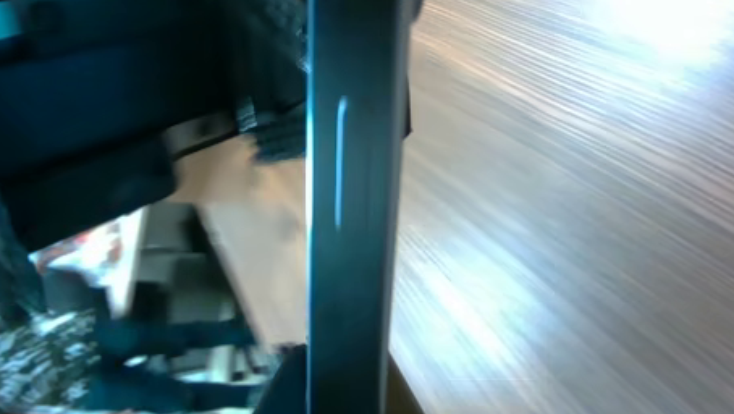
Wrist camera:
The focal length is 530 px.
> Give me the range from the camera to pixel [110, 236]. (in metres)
about 2.108 m
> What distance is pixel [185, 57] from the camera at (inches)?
about 6.0 in
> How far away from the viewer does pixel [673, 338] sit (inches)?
about 10.0 in
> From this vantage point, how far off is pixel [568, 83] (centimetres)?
about 29.9 cm
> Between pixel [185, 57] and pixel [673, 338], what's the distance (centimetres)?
about 24.6 cm
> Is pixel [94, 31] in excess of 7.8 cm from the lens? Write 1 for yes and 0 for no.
1
